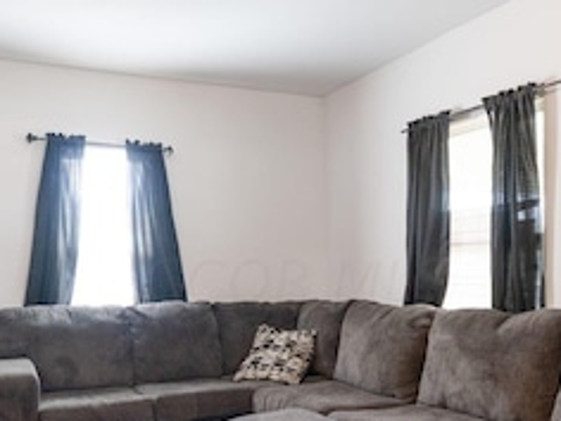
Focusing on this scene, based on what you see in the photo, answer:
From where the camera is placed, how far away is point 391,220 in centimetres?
430

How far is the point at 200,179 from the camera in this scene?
4763mm

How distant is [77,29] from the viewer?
375 centimetres

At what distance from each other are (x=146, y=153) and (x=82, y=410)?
74.0 inches

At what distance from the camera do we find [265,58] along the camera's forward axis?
428 centimetres

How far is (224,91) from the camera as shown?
4.91 metres

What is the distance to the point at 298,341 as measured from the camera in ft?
13.2

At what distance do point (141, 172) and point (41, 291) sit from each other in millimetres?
1029

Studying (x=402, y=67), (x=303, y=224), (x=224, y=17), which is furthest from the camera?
(x=303, y=224)

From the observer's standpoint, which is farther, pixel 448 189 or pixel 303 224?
pixel 303 224

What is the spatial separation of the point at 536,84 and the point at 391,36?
103 cm

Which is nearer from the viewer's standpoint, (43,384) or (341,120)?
(43,384)

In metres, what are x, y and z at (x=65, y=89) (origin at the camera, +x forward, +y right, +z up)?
(4.40, -1.41, 0.77)

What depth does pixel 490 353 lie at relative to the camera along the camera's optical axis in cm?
277

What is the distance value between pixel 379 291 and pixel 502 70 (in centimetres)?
168

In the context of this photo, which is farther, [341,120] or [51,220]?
[341,120]

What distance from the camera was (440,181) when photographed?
147 inches

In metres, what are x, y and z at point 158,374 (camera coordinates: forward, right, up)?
(4.00, -0.77, -1.04)

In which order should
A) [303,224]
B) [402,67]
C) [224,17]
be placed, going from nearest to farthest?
[224,17] < [402,67] < [303,224]

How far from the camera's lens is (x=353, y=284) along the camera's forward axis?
15.4 feet

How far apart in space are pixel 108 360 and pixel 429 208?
2133 mm

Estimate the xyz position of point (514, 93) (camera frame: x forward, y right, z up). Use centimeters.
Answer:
(323, 115, 56)

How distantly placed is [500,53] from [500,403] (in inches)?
71.6
